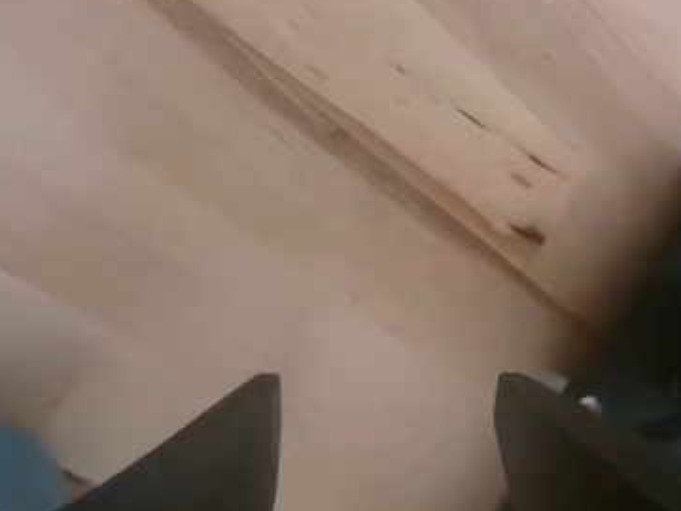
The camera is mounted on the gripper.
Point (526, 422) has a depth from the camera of 9.0 cm.
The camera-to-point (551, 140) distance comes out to 22.0 cm.
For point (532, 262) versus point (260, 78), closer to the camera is point (260, 78).
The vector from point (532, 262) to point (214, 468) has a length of 18.0 cm.
